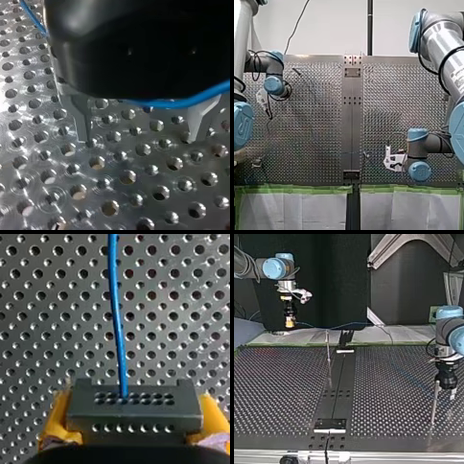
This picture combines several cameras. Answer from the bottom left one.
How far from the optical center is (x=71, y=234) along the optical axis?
32.0cm

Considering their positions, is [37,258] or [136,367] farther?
[136,367]

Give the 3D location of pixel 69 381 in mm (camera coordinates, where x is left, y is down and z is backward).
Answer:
(46, 33, -384)

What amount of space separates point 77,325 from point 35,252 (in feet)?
0.25

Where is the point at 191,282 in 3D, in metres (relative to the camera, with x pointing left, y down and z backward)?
(-0.067, -0.059, -0.331)

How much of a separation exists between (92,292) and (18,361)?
0.11m

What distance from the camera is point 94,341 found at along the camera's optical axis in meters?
0.36

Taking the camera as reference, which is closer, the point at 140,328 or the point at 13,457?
the point at 140,328

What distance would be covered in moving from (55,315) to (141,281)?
86 mm

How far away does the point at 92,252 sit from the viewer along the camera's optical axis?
0.33 meters

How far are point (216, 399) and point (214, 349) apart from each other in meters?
0.06

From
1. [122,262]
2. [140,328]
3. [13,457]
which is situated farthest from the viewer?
[13,457]

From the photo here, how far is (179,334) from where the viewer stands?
353 mm

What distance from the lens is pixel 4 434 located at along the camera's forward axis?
424mm

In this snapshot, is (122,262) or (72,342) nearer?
(122,262)

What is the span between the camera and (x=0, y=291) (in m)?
0.35

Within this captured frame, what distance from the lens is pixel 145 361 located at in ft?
1.21

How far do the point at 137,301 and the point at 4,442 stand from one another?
22.0 cm

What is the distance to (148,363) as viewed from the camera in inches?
14.50

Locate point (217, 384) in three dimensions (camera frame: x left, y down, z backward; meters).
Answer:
(-0.103, 0.035, -0.375)

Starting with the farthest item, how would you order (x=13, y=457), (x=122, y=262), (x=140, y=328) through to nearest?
(x=13, y=457)
(x=140, y=328)
(x=122, y=262)

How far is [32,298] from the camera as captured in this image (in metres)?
0.35
